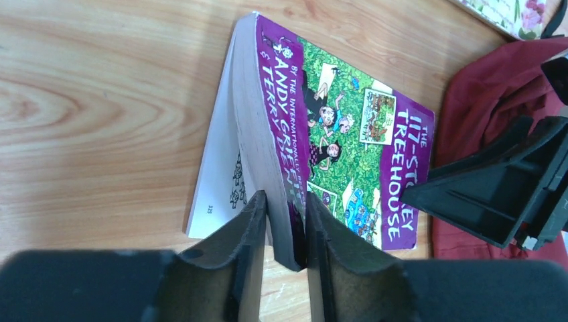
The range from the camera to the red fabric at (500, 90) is 27.6 cm.
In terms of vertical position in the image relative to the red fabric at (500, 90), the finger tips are further down.
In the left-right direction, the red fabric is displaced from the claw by 20.4 cm to the right.
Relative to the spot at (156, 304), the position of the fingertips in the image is higher.
